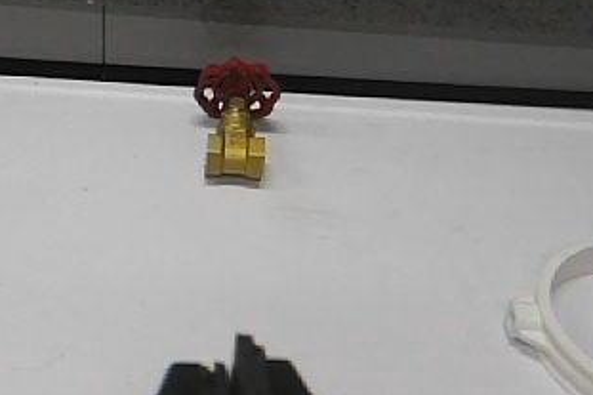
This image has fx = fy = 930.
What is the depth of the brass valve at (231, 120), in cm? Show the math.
Actual span ≈ 7.2 cm
Endpoints: (220, 175), (243, 62)
Apparent span = sqrt((243 - 220)^2 + (175 - 62)^2) = 115 px
Distance = focal length * actual span / apparent span = 930 * 7.2 / 115 = 58.2 cm
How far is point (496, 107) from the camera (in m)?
0.63
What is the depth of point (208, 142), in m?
0.54
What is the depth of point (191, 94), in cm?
61.7
